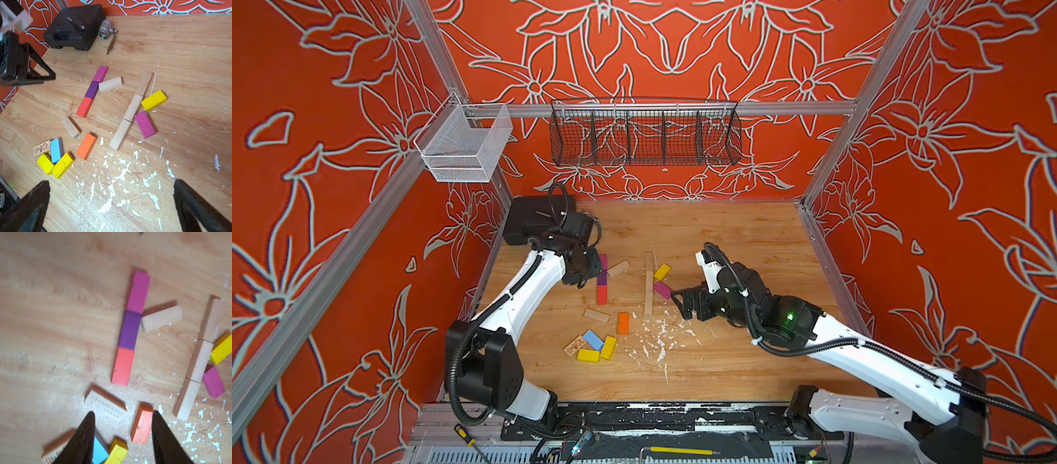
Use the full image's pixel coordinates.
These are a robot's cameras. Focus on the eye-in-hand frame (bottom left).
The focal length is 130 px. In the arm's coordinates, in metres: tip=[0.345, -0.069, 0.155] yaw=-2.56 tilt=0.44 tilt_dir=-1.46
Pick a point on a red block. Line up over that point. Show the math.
Red block: pixel (123, 366)
Going straight down, the gripper lands at: (106, 367)
Gap right in the image ≈ 0.027 m
Gap up in the image ≈ 0.004 m
Image right, in the arm's axes = (cos(yaw), sin(yaw)) = (cos(-2.56), sin(-2.56)) = (-0.836, -0.549)
Image up, in the arm's axes = (-sin(yaw), cos(yaw)) = (0.549, -0.836)
Move = gap right · image right + gap up · image up = 0.027 · (-0.836, -0.549) + 0.004 · (0.549, -0.836) = (-0.020, -0.018) m
New position = tip + move = (0.345, -0.069) + (-0.020, -0.018) = (0.325, -0.087) m
Length of the move = √((-0.020)² + (-0.018)²) = 0.027 m
Lined up before the move (within 0.02 m)? 0.027 ≥ 0.02, so no
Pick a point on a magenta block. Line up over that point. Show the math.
Magenta block: pixel (213, 382)
Going straight down, the gripper lands at: (106, 367)
Gap right in the image ≈ 0.209 m
Gap up in the image ≈ -0.036 m
Image right, in the arm's axes = (cos(yaw), sin(yaw)) = (cos(-2.56), sin(-2.56)) = (-0.836, -0.549)
Image up, in the arm's axes = (-sin(yaw), cos(yaw)) = (0.549, -0.836)
Move = gap right · image right + gap up · image up = 0.209 · (-0.836, -0.549) + (-0.036) · (0.549, -0.836) = (-0.194, -0.085) m
New position = tip + move = (0.345, -0.069) + (-0.194, -0.085) = (0.151, -0.154) m
Length of the move = √((-0.194)² + (-0.085)²) = 0.212 m
Lined up before the move (within 0.02 m)? 0.212 ≥ 0.02, so no
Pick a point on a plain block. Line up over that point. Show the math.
Plain block: pixel (161, 318)
Going straight down, the gripper lands at: (106, 367)
Gap right in the image ≈ 0.095 m
Gap up in the image ≈ 0.081 m
Image right, in the arm's axes = (cos(yaw), sin(yaw)) = (cos(-2.56), sin(-2.56)) = (-0.836, -0.549)
Image up, in the arm's axes = (-sin(yaw), cos(yaw)) = (0.549, -0.836)
Move = gap right · image right + gap up · image up = 0.095 · (-0.836, -0.549) + 0.081 · (0.549, -0.836) = (-0.035, -0.120) m
New position = tip + move = (0.345, -0.069) + (-0.035, -0.120) = (0.310, -0.189) m
Length of the move = √((-0.035)² + (-0.120)²) = 0.125 m
Lined up before the move (within 0.02 m)? 0.125 ≥ 0.02, so no
